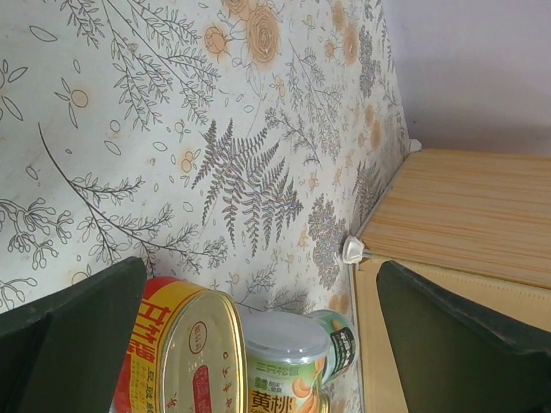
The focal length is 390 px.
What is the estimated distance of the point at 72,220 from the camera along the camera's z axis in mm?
185

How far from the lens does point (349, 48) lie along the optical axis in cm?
43.1

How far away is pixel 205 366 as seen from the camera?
22.3 centimetres

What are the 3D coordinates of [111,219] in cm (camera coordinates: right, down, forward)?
(-8.7, 0.7, 20.3)

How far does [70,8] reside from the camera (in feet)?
0.565

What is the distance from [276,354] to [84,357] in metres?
0.183

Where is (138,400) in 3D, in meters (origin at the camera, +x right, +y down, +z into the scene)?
(-0.073, 0.103, 0.200)

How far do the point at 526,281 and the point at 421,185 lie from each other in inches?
8.91

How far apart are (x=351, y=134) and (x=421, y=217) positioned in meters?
0.157

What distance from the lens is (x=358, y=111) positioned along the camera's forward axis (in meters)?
0.476

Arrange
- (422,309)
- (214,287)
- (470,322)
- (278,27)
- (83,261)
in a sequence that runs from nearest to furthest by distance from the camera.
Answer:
(470,322) → (422,309) → (83,261) → (214,287) → (278,27)

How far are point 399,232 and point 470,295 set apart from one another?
0.373 feet

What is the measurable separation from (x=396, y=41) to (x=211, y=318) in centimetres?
51.3

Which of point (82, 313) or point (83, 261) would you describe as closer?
point (82, 313)

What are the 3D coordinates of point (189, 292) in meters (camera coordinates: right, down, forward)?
(-0.047, 0.047, 0.210)

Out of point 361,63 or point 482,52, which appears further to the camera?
point 482,52

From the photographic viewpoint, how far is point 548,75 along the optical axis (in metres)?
0.532

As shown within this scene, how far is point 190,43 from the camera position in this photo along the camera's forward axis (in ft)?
0.771

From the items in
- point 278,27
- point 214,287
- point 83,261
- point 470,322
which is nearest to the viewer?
point 470,322

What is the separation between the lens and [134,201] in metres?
0.215

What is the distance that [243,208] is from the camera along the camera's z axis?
0.992ft

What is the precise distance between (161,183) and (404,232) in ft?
1.191

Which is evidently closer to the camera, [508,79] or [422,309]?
[422,309]
